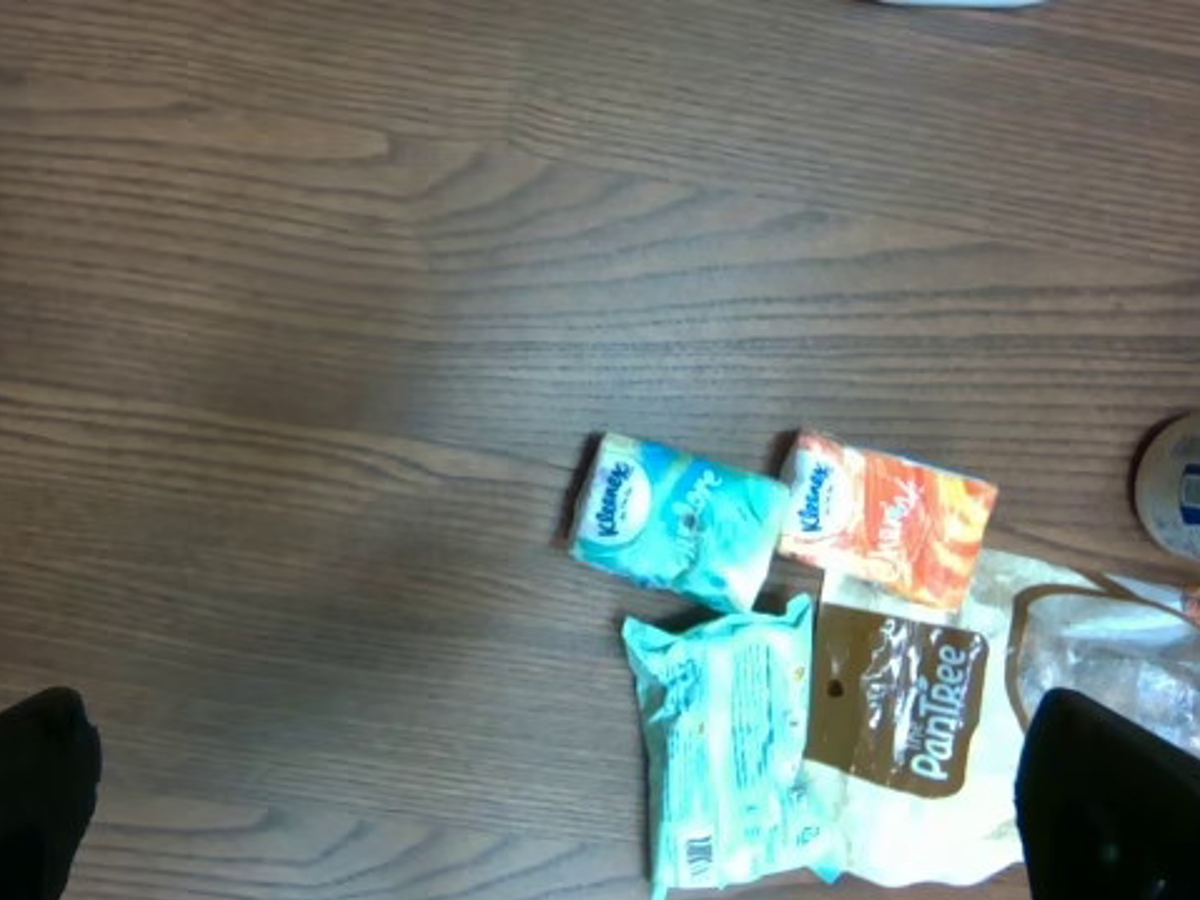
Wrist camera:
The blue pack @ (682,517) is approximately 53 mm in width.
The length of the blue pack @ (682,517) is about 79 mm.
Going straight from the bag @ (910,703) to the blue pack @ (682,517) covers 128 mm.
